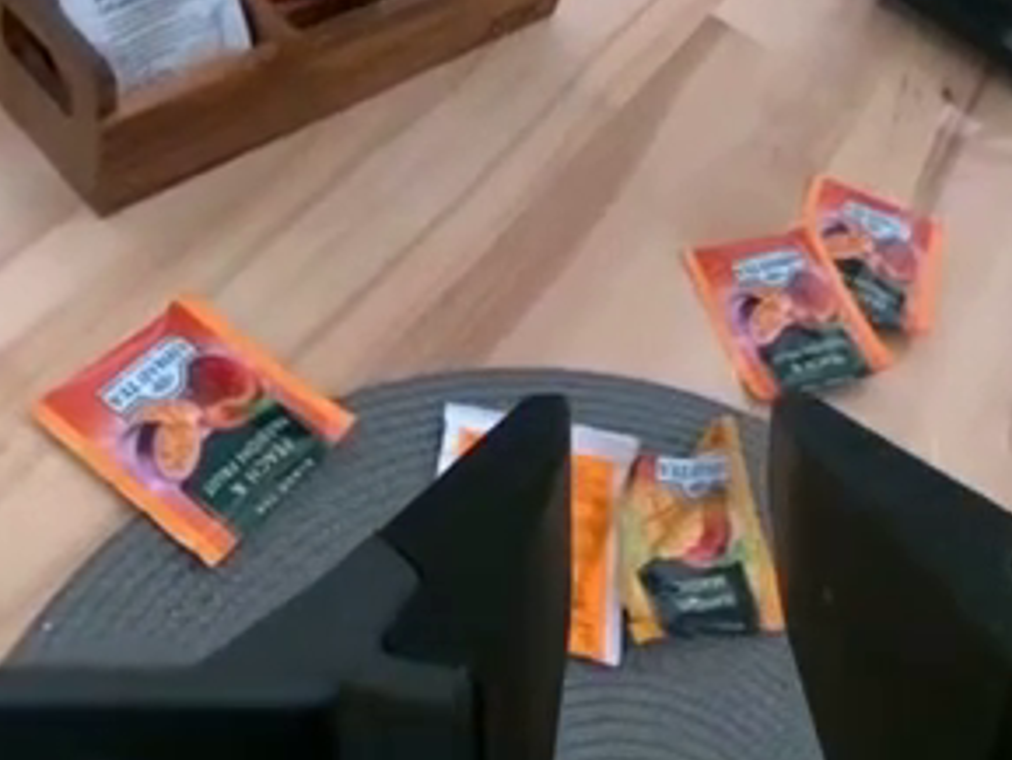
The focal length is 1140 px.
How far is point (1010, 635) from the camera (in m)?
0.062
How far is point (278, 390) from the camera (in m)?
0.371
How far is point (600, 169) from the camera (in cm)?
49.0
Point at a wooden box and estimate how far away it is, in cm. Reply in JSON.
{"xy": [334, 50], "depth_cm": 43.0}
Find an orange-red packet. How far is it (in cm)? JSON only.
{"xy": [187, 418], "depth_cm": 35.4}
